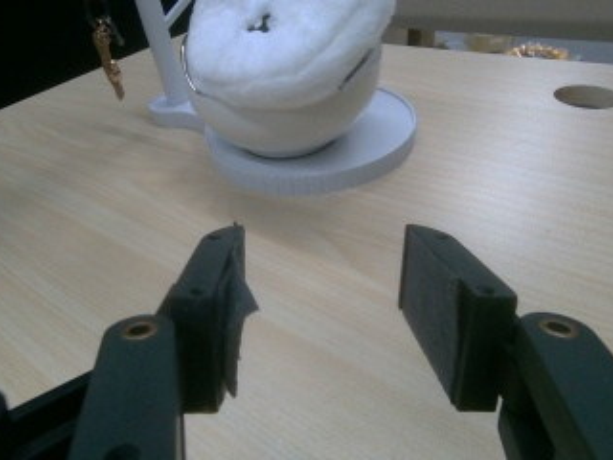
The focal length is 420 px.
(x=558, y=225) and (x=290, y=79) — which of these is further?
(x=558, y=225)

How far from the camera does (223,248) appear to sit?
0.296ft

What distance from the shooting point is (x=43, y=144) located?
0.378 m

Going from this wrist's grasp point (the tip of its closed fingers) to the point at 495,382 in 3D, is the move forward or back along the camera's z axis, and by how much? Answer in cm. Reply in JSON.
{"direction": "back", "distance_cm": 3.5}

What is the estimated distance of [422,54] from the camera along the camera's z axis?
18.54 inches

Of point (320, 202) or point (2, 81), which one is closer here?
point (320, 202)

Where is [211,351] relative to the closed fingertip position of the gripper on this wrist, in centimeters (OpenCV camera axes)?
(-2.0, 1.5, -4.0)

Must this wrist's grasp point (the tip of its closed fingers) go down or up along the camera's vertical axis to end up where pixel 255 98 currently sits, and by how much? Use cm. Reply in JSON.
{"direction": "up", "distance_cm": 7.7}

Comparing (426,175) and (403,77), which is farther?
(403,77)

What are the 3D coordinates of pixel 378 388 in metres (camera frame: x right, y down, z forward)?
(0.030, 0.067, 0.178)

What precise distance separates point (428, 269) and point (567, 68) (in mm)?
424

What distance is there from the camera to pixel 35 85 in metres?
0.568

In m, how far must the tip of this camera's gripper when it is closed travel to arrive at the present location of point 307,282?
0.114

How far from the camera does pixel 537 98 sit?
1.199ft

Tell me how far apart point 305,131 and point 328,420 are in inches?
6.47

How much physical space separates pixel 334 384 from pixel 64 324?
0.481 feet

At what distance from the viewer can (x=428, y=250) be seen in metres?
0.089

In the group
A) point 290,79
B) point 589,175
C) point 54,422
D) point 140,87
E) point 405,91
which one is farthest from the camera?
point 140,87

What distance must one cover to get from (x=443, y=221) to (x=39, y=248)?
0.259 meters

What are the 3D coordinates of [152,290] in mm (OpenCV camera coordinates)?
(-87, 34, 230)

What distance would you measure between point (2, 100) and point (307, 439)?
0.614 m

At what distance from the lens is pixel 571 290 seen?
0.682 feet

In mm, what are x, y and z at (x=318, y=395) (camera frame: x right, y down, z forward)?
(5, 70, 177)

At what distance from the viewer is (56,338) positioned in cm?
20.9

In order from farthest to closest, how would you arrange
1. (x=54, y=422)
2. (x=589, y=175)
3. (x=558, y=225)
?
(x=589, y=175) > (x=558, y=225) > (x=54, y=422)

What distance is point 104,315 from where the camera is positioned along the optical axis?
0.219 m

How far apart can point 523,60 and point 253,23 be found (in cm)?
32.5
